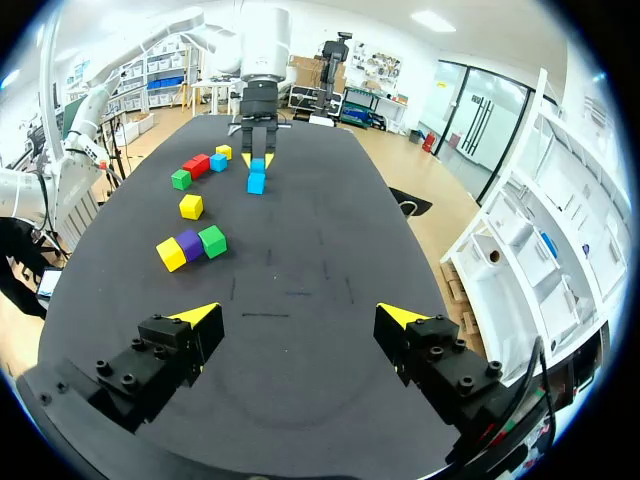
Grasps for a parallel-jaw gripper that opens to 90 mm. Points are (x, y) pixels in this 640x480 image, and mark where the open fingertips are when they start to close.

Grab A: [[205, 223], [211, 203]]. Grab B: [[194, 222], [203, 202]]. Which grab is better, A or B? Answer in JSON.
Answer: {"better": "B", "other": "misses"}

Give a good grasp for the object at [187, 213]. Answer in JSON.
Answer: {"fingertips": [[170, 218], [213, 202]]}

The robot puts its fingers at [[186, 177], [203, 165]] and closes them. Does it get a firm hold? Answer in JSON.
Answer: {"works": false, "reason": "too_narrow"}

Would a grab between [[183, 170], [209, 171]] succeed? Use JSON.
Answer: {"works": true}

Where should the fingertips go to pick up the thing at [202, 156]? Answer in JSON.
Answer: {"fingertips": [[210, 172], [231, 161]]}

